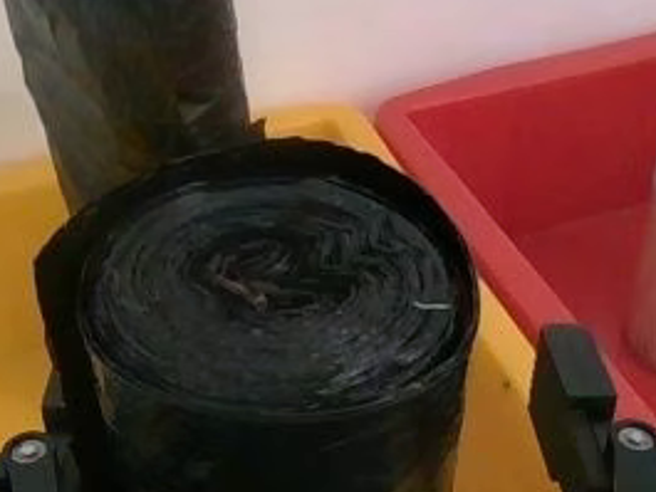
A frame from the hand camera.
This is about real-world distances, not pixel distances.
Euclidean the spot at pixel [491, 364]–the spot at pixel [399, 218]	4.0 inches
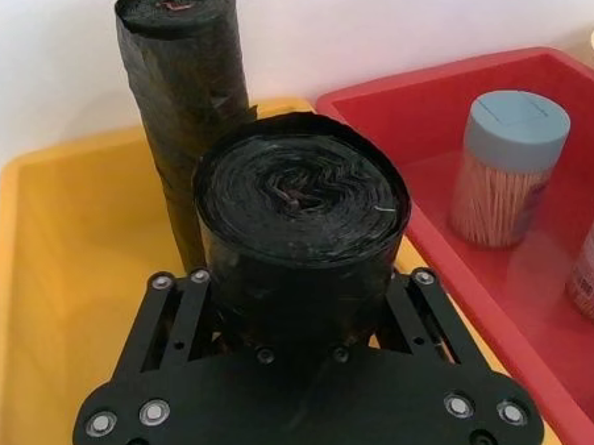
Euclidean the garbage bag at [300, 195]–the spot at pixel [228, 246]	0.8 inches
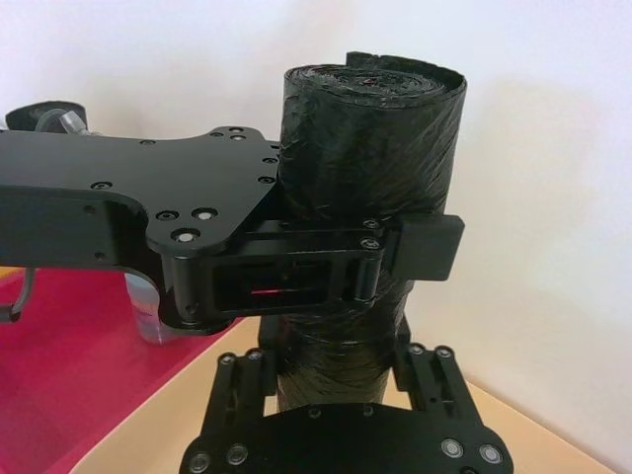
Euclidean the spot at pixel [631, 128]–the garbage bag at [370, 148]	6.8 inches
